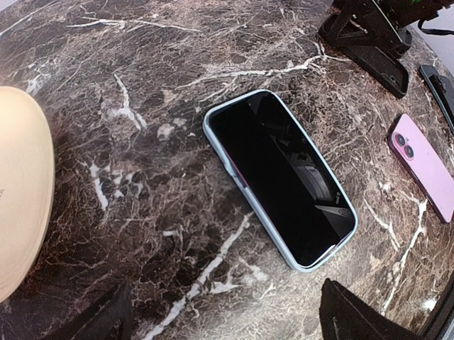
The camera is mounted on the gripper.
For someone opposite the camera, to bring the phone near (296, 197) closer to the tan disc, should I say move it to your right or left? right
Trimming the picture from its left side, which would disappear sooner: the phone or the tan disc? the tan disc
